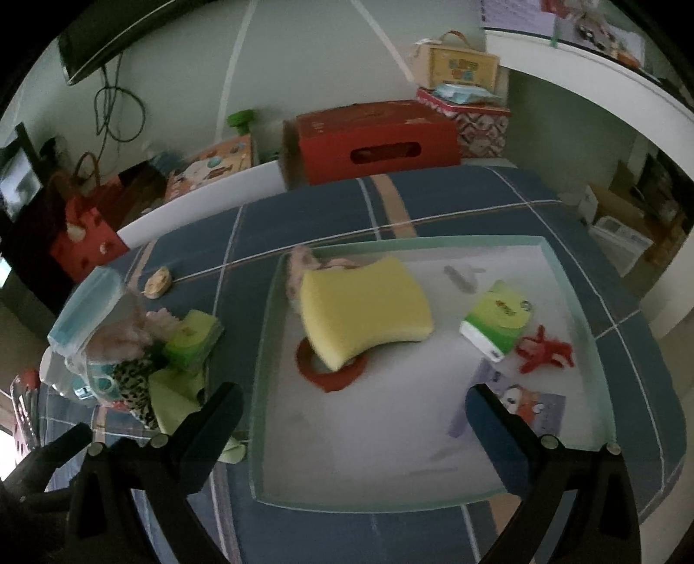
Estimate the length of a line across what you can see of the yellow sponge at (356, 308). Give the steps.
Real span ≈ 9.9 cm
Opposite edges: (304, 327), (421, 286)
Span in the image = √((421 − 304)² + (327 − 286)²) = 124 px
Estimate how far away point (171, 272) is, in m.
0.333
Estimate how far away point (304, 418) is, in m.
0.202
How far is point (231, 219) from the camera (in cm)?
38.1
